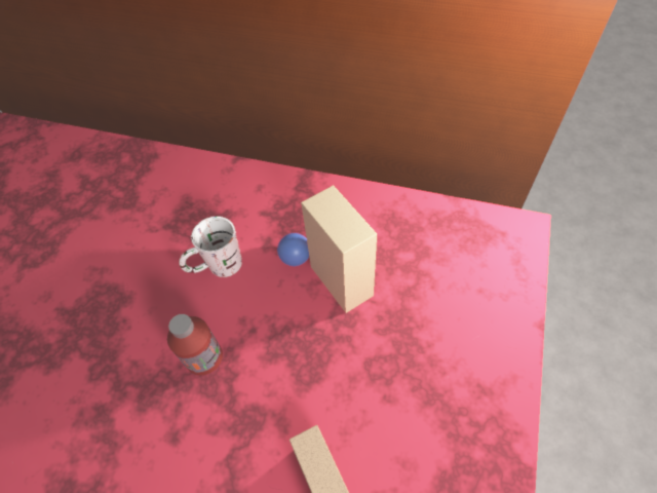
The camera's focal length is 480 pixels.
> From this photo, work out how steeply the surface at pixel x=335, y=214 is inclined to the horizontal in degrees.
about 0 deg
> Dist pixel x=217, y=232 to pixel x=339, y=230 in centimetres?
about 26.6 centimeters
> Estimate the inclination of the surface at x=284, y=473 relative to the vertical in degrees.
about 90 deg
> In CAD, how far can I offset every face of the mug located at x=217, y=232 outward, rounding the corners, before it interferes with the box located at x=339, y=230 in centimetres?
about 11.7 centimeters
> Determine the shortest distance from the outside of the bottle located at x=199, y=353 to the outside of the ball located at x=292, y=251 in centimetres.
about 16.7 centimeters
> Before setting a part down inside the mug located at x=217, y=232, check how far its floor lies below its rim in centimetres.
about 8.7 centimeters
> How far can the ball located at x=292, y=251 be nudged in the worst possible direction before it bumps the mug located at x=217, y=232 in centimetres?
about 6.5 centimeters
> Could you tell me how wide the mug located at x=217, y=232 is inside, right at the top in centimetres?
about 6.6 centimeters
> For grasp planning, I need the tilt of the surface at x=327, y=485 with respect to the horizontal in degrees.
about 0 deg
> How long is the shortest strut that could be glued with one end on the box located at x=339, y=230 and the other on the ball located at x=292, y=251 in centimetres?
about 0.5 centimeters
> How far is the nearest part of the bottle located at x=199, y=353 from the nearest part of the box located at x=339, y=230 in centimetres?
about 19.6 centimeters
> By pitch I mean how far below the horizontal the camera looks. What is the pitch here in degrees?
about 56 deg
